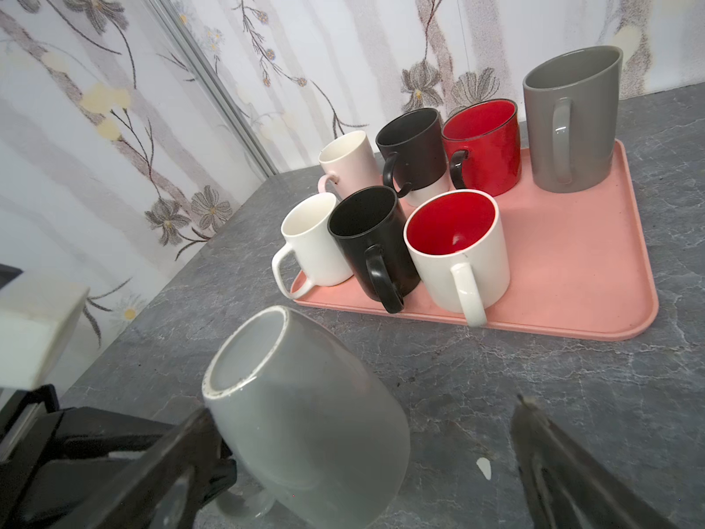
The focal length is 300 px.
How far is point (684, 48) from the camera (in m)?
0.392
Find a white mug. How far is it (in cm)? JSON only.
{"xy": [306, 234], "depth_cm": 35.2}
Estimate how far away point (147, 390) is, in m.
0.429
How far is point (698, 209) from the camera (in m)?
0.264
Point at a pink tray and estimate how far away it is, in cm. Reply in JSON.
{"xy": [582, 291], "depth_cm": 25.7}
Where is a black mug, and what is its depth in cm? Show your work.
Pixel: (373, 210)
Opposite edges: (352, 193), (409, 292)
Span in the image = sqrt((409 - 352)^2 + (292 - 193)^2) = 114 px
Real span: about 12.4 cm
Depth = focal length * real span / span in the image = 300 * 12.4 / 114 = 32.6 cm
